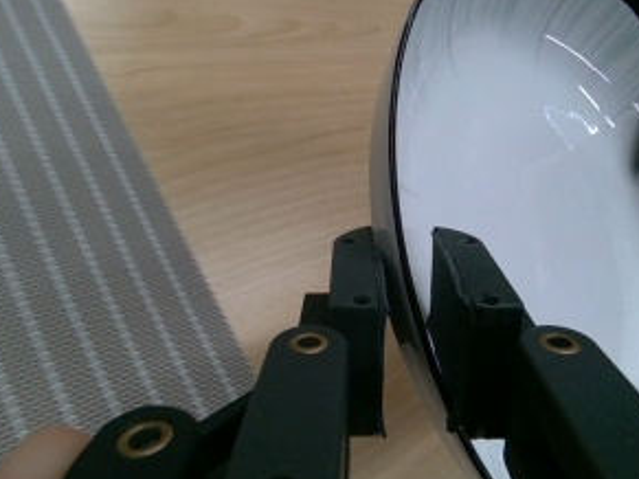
<question>Any idea how far the surface at (73,67) is from the surface at (521,172)? (in centimetres) Leave out the unit.</question>
<answer>20.6</answer>
<question>How far is the surface at (550,7) from me, looking through this camera? (in centimetres) Leave out the unit.</question>
<answer>16.6</answer>
<question>Find the distance between the surface at (73,67) and the camera. (in centimetres) Leave out the unit.</question>
<answer>23.3</answer>
<question>Which of the surface at (631,262) and the surface at (490,350) is the camera farther from?</question>
<answer>surface at (631,262)</answer>
<question>Is the surface at (273,113) less than 16 centimetres out from the lens? Write 1 for yes and 0 for no.</question>
<answer>0</answer>
<question>Work out how far the surface at (47,128) is from the camera's viewpoint. (in centimetres) Leave out the unit.</question>
<answer>21.0</answer>
<question>How far back from the lens is the surface at (521,172)? (in centimetres) Leave out the unit.</question>
<answer>15.9</answer>
<question>Length of the straight line joining the surface at (490,350) and the surface at (273,113)? (in centimetres) Leave out the unit.</question>
<answer>23.3</answer>
